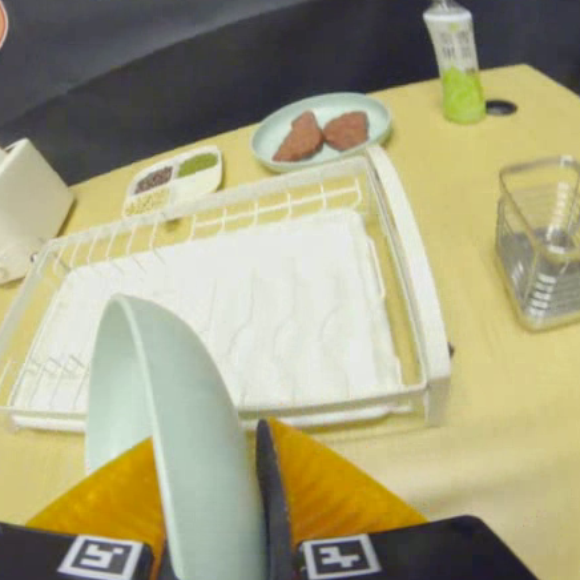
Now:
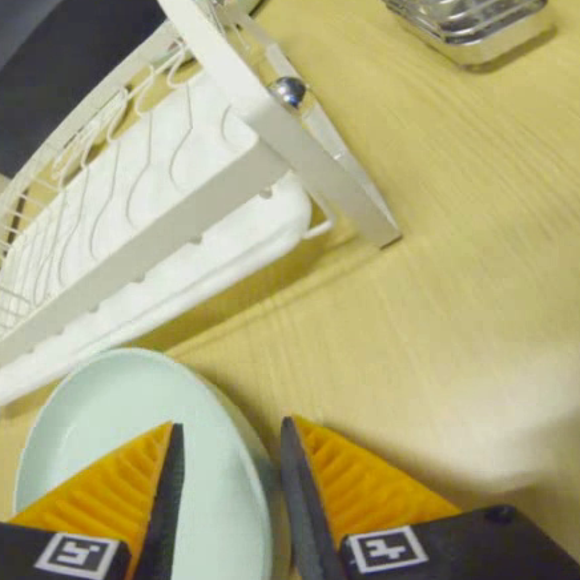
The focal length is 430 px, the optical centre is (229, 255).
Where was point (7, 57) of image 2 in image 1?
[112, 68]
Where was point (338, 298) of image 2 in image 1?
[389, 448]
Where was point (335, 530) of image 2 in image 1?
on the gripper
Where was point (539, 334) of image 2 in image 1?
[490, 495]
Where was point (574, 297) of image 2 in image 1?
[514, 481]
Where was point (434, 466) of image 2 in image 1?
hidden
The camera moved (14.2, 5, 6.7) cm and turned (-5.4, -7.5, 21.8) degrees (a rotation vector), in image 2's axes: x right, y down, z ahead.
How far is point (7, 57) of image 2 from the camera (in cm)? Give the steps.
Same point in image 1: (112, 68)
Lens distortion: too large to triangulate
Depth ≈ 64.4 cm
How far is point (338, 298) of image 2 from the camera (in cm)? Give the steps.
Same point in image 1: (389, 448)
Lens distortion: too large to triangulate
Depth ≈ 17.8 cm
